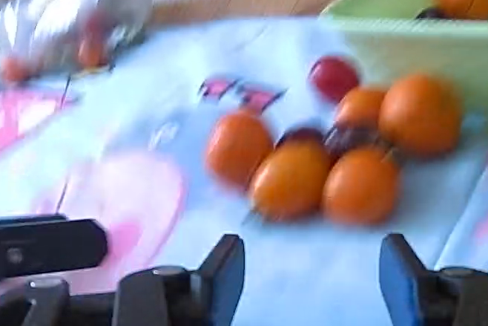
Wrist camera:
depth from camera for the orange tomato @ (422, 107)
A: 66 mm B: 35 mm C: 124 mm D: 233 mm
D
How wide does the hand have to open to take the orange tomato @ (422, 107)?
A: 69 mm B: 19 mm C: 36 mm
C
